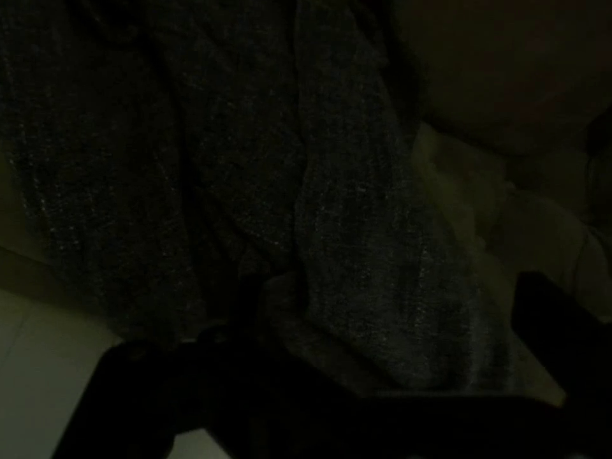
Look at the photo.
<question>How far away from the viewer does point (305,188) sit in millimeters?</question>
<answer>Its depth is about 370 mm.</answer>
<question>What is the distance between the camera and point (15,329) in millimeters?</question>
<answer>About 411 mm from the camera.</answer>
<question>Need the farther of point (433,221) and point (498,87) from the camera.</question>
<answer>Point (498,87) is further away.</answer>
<question>So how far away from us is point (194,58) in this picture in millimeters?</question>
<answer>Its depth is about 388 mm.</answer>
<question>What's the distance to point (18,162) from the camera position in millimeters?</question>
<answer>It's roughly 329 mm from the lens.</answer>
<question>From the camera, how far is point (269,152) in millimeters?</question>
<answer>Around 379 mm.</answer>
<question>how far between point (433,221) and point (498,87)
(in millimeters)</question>
<answer>Estimated: 276 mm.</answer>
